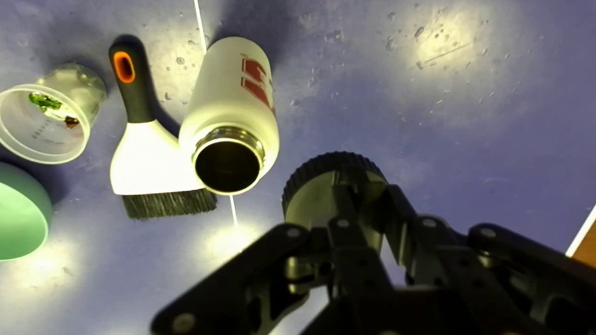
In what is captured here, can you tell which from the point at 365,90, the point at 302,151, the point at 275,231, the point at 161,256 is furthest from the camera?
the point at 161,256

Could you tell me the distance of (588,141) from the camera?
62.6 cm

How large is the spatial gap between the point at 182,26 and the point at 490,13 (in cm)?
40.7

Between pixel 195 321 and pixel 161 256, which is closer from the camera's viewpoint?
pixel 195 321

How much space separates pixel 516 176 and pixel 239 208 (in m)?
0.52

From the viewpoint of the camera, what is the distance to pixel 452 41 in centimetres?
49.1

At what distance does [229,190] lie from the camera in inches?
11.44

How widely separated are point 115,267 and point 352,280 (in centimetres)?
69.9

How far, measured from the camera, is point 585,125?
0.60 metres

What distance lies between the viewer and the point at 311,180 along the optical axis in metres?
0.18

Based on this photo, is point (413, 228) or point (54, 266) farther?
point (54, 266)

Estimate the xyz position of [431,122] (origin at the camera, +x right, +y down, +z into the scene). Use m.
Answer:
(0.216, -0.073, 0.564)

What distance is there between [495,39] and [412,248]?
48.5 cm

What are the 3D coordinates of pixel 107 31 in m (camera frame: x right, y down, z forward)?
(-0.234, -0.167, 0.433)

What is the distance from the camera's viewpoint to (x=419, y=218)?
0.13m

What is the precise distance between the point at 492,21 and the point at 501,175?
297 millimetres

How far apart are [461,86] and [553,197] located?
1.195 ft

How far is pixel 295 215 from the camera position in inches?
7.04

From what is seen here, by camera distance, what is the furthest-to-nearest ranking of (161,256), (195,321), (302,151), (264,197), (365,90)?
(161,256) → (264,197) → (302,151) → (365,90) → (195,321)

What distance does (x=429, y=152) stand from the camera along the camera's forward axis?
0.60 metres

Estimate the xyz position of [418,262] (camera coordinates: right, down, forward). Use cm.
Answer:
(4.2, 3.3, 12.2)

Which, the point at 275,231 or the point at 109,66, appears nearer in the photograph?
the point at 275,231

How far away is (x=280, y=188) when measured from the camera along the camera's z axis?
60.4 cm
